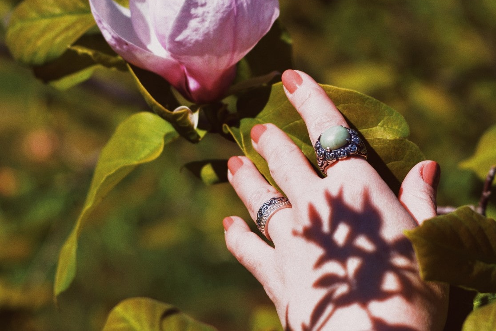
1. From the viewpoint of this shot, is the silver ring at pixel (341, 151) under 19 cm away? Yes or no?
No.
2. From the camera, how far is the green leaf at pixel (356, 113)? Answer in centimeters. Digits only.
38.0
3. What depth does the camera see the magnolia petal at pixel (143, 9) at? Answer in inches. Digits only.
15.4
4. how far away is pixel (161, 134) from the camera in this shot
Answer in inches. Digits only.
15.7
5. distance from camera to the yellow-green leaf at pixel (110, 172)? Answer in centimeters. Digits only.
38.5
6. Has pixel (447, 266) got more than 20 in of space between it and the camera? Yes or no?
No.
